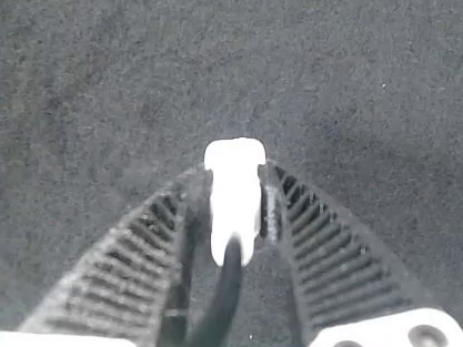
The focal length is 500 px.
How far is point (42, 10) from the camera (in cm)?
17.9
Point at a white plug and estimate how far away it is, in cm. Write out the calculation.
Location: (233, 161)
Edges: (210, 202), (260, 202)
Apparent size = 260 - 210 = 50 px
True size ≈ 1.2 cm
Depth = focal length * true size / apparent size = 500 * 1.2 / 50 = 12.0 cm
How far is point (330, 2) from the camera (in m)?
0.187
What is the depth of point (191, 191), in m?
0.116
